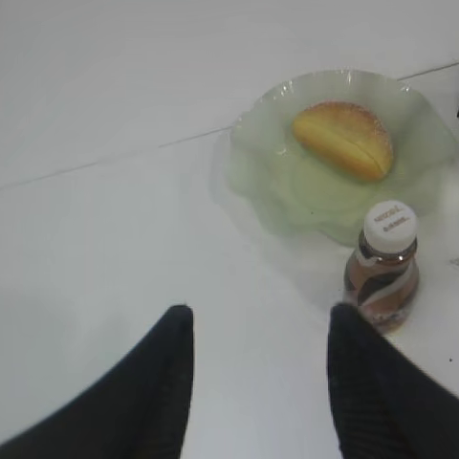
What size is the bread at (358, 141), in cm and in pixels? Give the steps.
True span ≈ 10.6 cm
Edge pixels: (303, 111), (392, 160)
Span in the image = √((392 − 303)² + (160 − 111)²) = 102 px
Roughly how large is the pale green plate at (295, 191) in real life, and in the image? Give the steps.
True span ≈ 21.0 cm
Edge pixels: (230, 138), (441, 171)
Span in the image = √((441 − 230)² + (171 − 138)²) = 214 px
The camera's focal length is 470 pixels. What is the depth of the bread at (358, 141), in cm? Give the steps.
Distance from the camera = focal length × true span ÷ span in the image = 470 × 10.6 ÷ 102 = 48.8 cm
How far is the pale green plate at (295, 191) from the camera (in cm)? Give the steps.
Distance from the camera = focal length × true span ÷ span in the image = 470 × 21.0 ÷ 214 = 46.1 cm
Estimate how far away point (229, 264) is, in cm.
47.5
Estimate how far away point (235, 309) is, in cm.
45.0
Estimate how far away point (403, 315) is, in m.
0.37
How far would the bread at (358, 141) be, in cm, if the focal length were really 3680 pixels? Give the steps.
Distance from the camera = focal length × true span ÷ span in the image = 3680 × 10.6 ÷ 102 = 382.4 cm
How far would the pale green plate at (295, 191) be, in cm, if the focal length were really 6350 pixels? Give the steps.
Distance from the camera = focal length × true span ÷ span in the image = 6350 × 21.0 ÷ 214 = 623.1 cm
